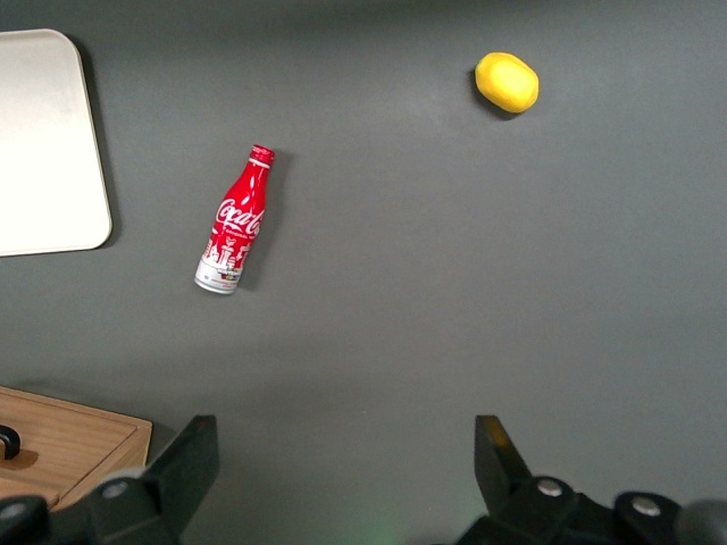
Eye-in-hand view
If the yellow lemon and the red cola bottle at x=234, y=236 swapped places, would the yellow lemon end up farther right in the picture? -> No
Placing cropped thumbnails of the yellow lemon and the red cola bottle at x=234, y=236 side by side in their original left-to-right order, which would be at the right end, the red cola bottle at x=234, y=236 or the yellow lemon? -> The yellow lemon
